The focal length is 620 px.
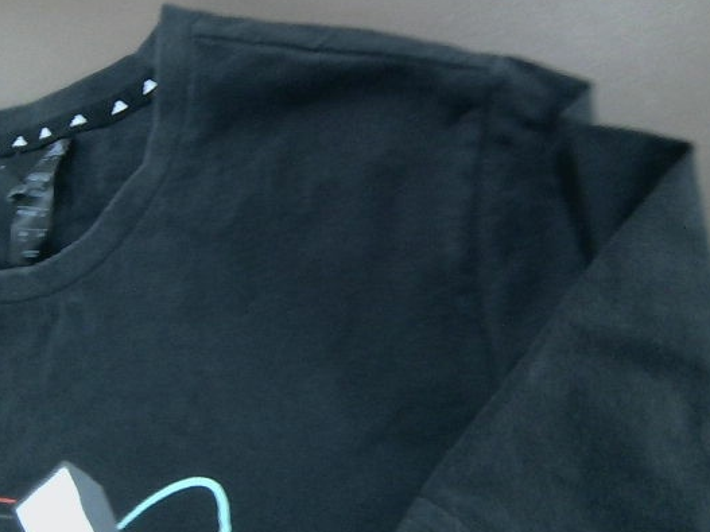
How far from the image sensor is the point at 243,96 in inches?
10.34

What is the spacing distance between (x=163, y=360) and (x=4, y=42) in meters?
0.187

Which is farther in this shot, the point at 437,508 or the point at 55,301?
the point at 55,301

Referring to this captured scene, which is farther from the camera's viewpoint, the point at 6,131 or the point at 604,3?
the point at 6,131

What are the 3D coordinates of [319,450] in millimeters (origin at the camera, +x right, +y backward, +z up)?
(-14, -241, -71)

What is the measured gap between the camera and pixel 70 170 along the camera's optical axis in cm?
28.8

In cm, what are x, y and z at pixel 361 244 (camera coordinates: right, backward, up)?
(0.3, -24.5, 0.8)

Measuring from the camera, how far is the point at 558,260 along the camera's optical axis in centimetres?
22.3

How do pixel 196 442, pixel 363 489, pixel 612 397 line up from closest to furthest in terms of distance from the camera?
pixel 612 397 < pixel 363 489 < pixel 196 442

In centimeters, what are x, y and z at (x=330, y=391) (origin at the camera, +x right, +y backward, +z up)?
(-0.9, -24.2, -4.9)

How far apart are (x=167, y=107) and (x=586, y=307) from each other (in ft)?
0.625

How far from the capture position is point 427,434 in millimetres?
227

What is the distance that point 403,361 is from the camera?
0.233 meters

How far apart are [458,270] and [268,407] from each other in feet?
0.307

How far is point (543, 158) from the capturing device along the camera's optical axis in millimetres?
227

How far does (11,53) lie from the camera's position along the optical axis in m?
0.309

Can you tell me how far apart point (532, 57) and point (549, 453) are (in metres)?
0.144

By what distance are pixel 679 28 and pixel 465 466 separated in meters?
0.173

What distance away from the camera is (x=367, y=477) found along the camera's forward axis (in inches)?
9.22

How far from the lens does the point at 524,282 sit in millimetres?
223

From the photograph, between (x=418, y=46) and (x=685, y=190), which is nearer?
(x=685, y=190)

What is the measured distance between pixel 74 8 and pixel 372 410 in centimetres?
23.9

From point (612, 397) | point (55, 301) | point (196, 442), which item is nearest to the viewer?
point (612, 397)
